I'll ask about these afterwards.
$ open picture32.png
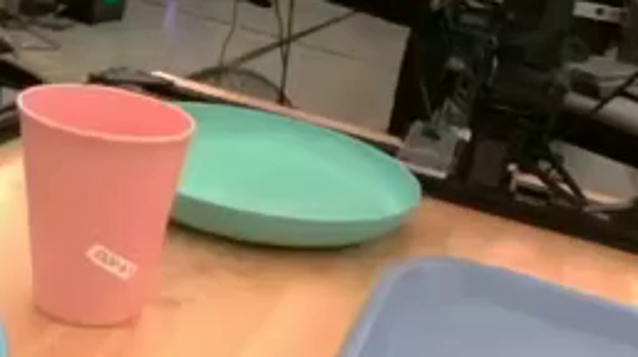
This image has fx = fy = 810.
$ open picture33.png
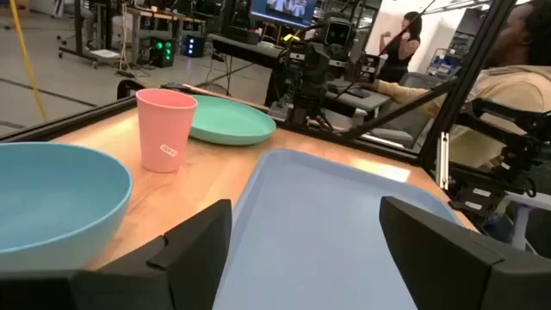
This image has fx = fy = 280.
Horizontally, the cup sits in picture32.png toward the left.
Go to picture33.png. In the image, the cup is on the left.
